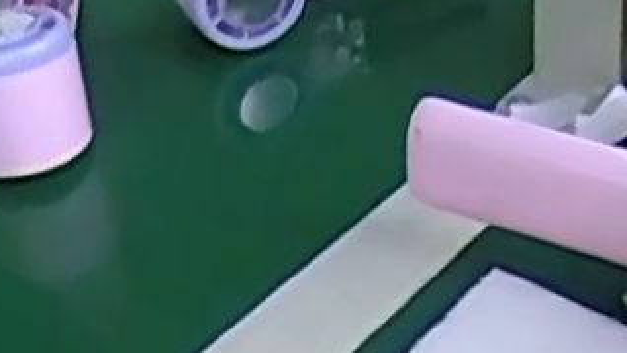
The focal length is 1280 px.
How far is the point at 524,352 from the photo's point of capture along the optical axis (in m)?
0.404

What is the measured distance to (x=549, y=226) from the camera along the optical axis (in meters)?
0.430

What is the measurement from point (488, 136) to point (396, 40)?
0.221m

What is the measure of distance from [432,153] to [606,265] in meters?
0.069

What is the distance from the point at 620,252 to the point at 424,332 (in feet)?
0.232

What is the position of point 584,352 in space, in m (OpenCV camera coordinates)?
(0.084, 0.054, 0.399)

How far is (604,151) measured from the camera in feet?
1.351

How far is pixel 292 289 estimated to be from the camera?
0.459 metres

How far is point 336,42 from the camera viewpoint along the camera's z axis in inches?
24.58

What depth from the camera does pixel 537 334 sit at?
408 mm

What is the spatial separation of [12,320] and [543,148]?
0.276 metres

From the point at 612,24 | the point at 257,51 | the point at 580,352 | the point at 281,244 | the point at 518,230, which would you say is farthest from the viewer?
the point at 281,244

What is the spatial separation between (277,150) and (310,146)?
0.017m

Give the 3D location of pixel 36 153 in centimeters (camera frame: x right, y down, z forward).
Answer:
(-11.2, -0.9, 51.9)

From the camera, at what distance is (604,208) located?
0.413m

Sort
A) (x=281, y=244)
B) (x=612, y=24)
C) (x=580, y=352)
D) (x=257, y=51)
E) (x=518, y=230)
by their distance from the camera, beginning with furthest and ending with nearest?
(x=281, y=244)
(x=257, y=51)
(x=612, y=24)
(x=518, y=230)
(x=580, y=352)

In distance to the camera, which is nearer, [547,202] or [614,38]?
[547,202]

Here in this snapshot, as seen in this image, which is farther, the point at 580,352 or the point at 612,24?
the point at 612,24

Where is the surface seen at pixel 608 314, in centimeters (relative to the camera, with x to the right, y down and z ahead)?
(9.4, 4.4, 41.0)

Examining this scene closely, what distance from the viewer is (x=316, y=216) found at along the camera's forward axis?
2.152 ft

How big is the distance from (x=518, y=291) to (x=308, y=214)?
0.244m

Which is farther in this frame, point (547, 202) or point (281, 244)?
point (281, 244)

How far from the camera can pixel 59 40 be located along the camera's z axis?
1.682 feet
